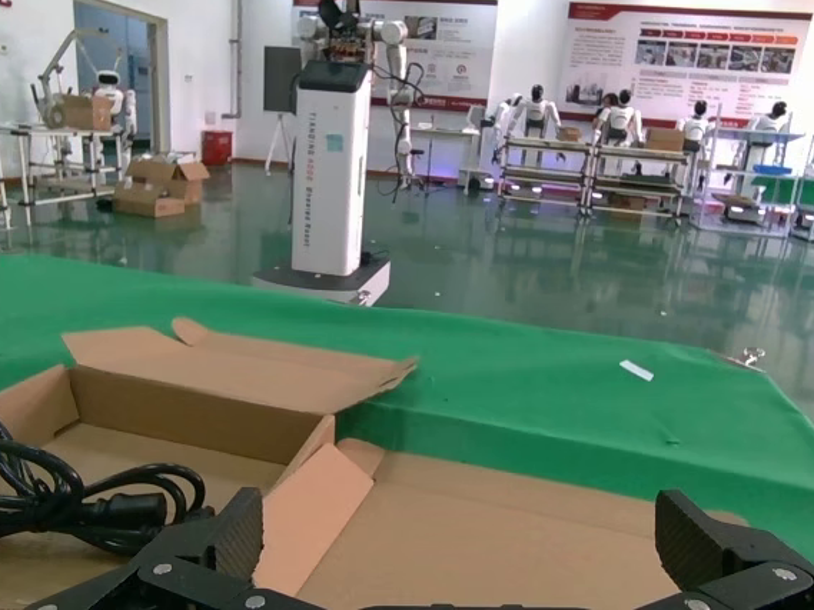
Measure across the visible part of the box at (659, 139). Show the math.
True size: about 35.0 cm
Edges: (647, 138), (683, 141)
Apparent size = sqrt((683 - 647)^2 + (141 - 138)^2) = 36 px
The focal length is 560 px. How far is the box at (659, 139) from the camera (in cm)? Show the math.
Depth = focal length * true size / apparent size = 560 * 35.0 / 36 = 544.4 cm
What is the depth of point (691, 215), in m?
5.842
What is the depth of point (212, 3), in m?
6.507
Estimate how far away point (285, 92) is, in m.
6.470
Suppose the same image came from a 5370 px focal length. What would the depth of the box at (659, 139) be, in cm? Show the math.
Depth = focal length * true size / apparent size = 5370 * 35.0 / 36 = 5220.8 cm
